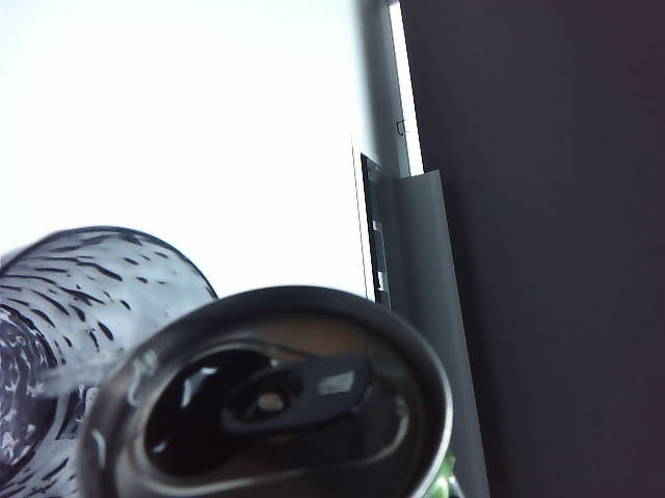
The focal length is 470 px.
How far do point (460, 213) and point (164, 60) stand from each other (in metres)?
0.366

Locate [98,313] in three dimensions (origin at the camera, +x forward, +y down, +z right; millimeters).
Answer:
(169, 24, -85)

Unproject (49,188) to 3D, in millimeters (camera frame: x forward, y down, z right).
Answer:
(208, -26, -127)

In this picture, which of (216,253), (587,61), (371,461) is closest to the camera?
(371,461)

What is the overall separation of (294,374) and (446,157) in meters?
0.531

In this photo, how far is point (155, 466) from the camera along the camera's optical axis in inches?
2.72

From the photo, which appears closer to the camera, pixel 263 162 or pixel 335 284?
pixel 263 162

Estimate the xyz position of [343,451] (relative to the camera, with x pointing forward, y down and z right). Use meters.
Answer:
(0.065, 0.028, 0.001)

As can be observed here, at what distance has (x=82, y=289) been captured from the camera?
0.525 ft

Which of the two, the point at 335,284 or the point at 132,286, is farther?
the point at 335,284

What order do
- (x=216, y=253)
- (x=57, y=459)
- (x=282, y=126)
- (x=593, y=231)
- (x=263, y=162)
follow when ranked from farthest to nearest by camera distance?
1. (x=593, y=231)
2. (x=282, y=126)
3. (x=263, y=162)
4. (x=216, y=253)
5. (x=57, y=459)

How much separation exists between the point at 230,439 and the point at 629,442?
18.16 inches

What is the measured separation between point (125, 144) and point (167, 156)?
2.7 centimetres

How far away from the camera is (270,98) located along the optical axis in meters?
0.377

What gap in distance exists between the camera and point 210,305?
87 mm

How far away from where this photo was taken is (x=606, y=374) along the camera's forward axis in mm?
436

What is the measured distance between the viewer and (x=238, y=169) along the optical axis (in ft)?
1.057

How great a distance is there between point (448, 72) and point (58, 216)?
0.508m

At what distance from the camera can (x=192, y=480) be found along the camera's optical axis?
0.221ft

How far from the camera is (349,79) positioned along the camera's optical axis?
522 millimetres

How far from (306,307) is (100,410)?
1.44 inches

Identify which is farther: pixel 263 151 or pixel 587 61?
pixel 587 61

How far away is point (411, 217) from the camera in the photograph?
545 mm
